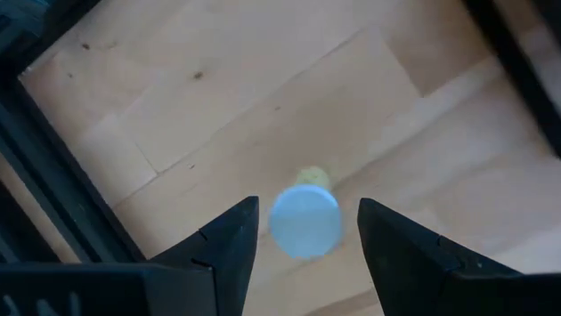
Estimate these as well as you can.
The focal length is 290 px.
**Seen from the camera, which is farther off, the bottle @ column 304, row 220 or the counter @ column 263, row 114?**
the counter

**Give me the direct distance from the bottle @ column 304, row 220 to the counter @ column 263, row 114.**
approx. 79 mm

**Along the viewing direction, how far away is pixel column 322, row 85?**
approx. 157 mm

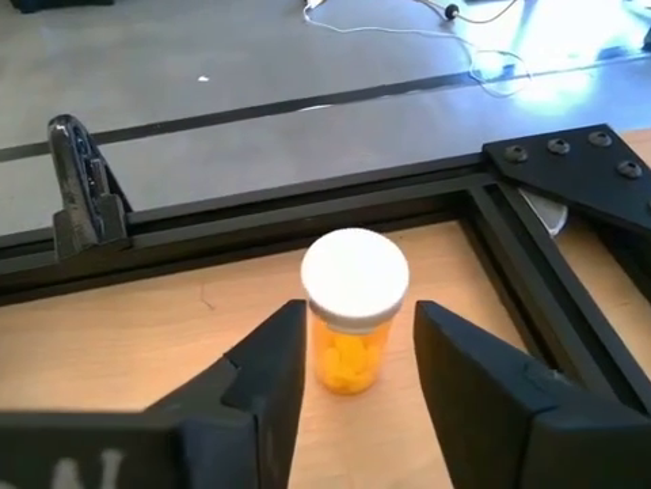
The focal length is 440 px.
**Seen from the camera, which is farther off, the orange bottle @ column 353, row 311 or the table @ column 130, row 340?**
the table

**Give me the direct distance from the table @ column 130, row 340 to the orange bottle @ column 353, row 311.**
approx. 103 mm

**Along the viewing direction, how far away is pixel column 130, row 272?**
approx. 174 mm

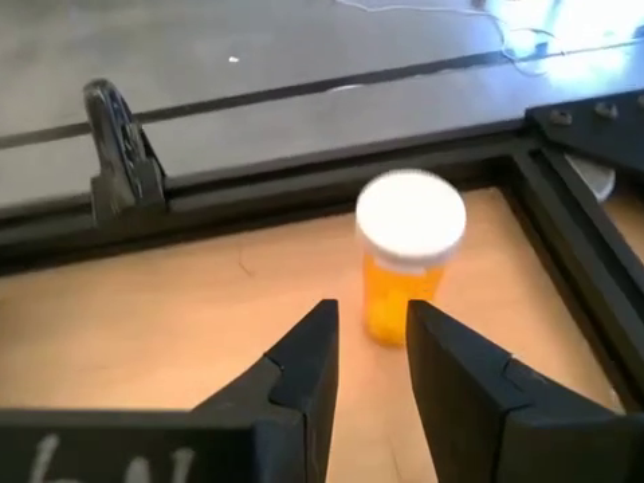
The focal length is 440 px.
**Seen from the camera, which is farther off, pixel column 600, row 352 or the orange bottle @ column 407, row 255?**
pixel column 600, row 352

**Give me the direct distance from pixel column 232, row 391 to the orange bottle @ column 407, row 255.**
approx. 52 mm

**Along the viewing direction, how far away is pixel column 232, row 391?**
approx. 60 mm

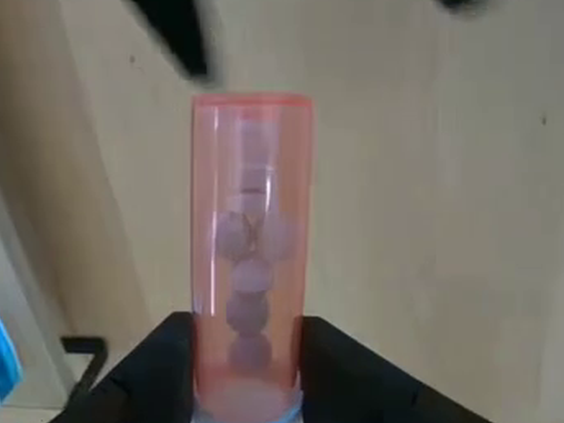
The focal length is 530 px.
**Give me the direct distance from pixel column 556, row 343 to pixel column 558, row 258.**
approx. 44 mm

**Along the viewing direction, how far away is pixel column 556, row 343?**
approx. 252 mm

